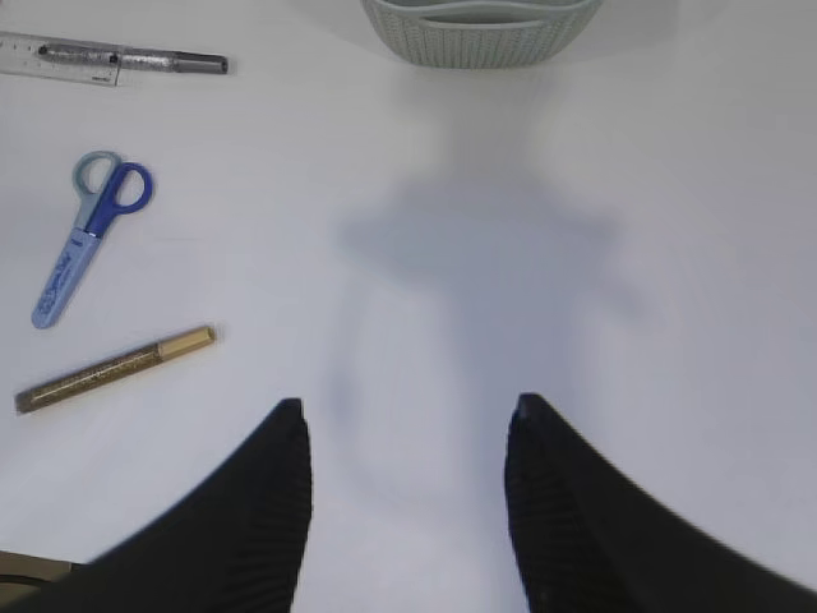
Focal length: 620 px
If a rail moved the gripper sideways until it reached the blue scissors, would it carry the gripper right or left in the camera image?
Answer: left
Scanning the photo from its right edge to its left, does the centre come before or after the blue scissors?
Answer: before
